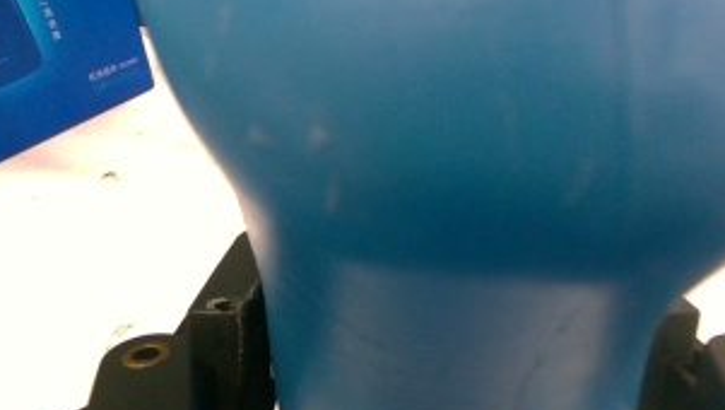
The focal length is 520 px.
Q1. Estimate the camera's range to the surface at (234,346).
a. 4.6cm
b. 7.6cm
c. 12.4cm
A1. b

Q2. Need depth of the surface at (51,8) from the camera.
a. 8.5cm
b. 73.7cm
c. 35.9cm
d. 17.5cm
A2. c

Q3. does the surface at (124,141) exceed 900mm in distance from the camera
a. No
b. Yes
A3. a

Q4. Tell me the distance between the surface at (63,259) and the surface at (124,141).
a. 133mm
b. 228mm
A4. a

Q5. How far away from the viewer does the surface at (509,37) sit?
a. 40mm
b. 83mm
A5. a

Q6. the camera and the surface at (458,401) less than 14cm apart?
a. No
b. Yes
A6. b

